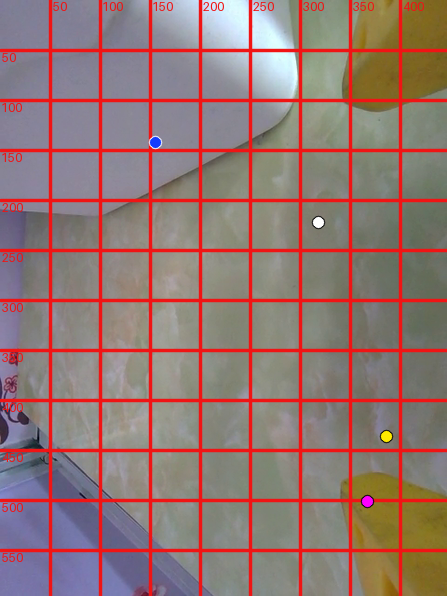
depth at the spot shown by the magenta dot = 0.08 m
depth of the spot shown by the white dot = 0.17 m
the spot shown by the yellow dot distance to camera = 0.15 m
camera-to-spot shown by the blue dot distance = 0.18 m
